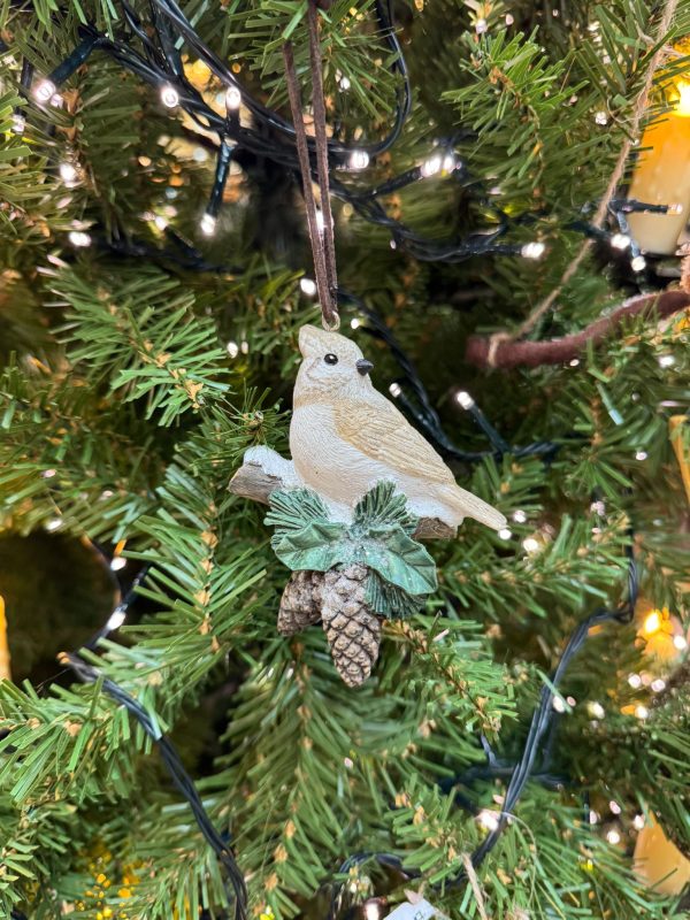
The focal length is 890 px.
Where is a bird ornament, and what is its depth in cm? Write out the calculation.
Pixel: (354, 505)
Edge pixels: (337, 332), (368, 674)
Size in the image = √((368 - 337)² + (674 - 332)²) = 343 px
Actual size ≈ 9.9 cm
Depth = focal length × actual size / size in the image = 890 × 9.9 / 343 = 25.7 cm
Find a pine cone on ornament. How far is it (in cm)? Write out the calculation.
Pixel: (350, 623)
Edge pixels: (343, 569), (358, 685)
Size in the image = √((358 - 343)² + (685 - 569)²) = 117 px
Actual size ≈ 3.2 cm
Depth = focal length × actual size / size in the image = 890 × 3.2 / 117 = 24.3 cm
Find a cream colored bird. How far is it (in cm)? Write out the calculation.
Pixel: (366, 438)
Edge pixels: (299, 372), (499, 528)
Size in the image = √((499 - 299)² + (528 - 372)²) = 254 px
Actual size ≈ 7.5 cm
Depth = focal length × actual size / size in the image = 890 × 7.5 / 254 = 26.3 cm
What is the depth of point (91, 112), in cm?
25.4
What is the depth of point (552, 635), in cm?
32.7
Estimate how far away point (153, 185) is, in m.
0.291
